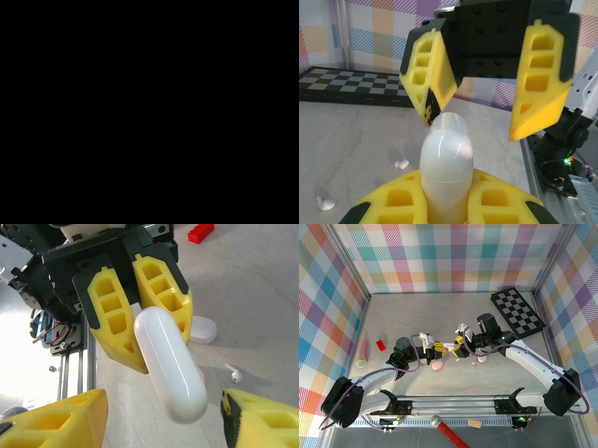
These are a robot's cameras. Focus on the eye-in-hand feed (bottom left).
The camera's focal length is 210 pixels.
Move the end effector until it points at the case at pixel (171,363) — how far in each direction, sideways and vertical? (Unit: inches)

Right 0.1 inches / up 0.6 inches

